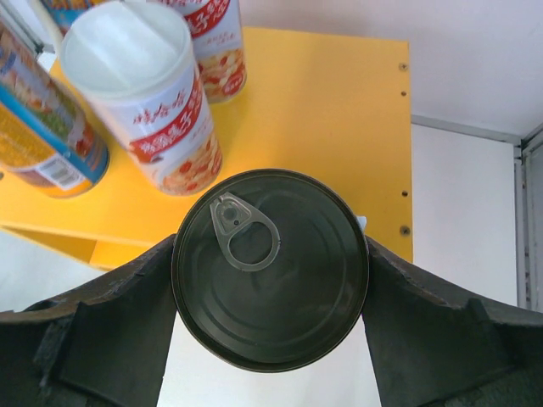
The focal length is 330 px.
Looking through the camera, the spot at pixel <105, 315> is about 7.4 centimeters away.
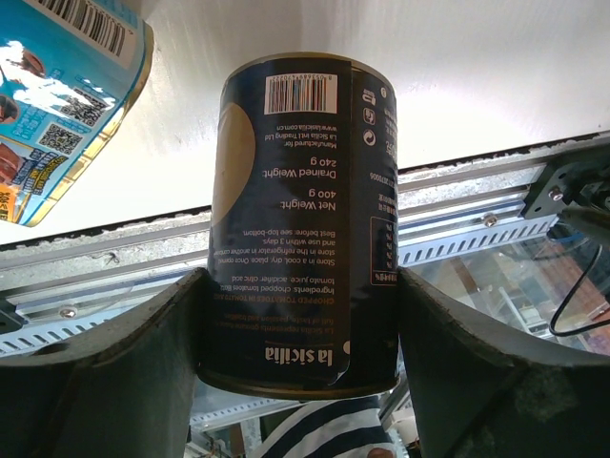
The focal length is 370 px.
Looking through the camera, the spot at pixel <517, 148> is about 26.8 centimeters away.
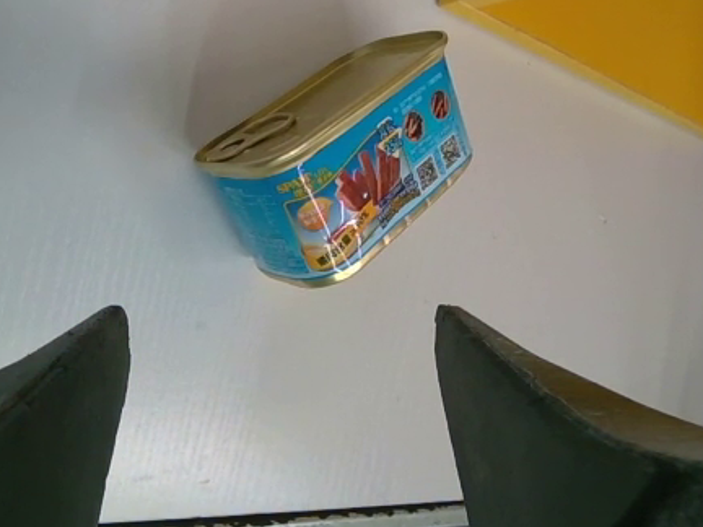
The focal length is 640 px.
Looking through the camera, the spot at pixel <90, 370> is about 11.6 centimeters away.
